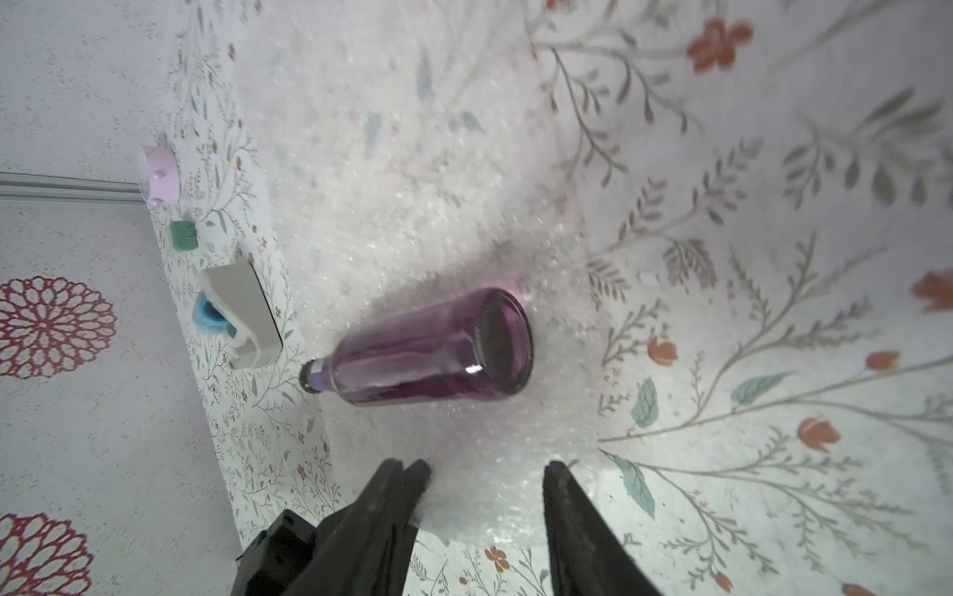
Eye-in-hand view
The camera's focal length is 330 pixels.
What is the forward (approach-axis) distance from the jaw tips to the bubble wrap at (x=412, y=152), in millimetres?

I'd say 178 mm.

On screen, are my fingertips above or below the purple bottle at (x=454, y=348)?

The fingertips appear below the purple bottle at (x=454, y=348) in the camera image.

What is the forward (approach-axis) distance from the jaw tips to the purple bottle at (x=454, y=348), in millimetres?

I'd say 71 mm.

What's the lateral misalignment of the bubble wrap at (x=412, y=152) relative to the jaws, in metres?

Probably 0.043 m to the left.

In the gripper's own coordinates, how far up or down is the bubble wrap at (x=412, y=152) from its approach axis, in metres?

Shift 0.066 m up.

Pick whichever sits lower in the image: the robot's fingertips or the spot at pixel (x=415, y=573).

In the image, the spot at pixel (x=415, y=573) appears lower than the robot's fingertips.

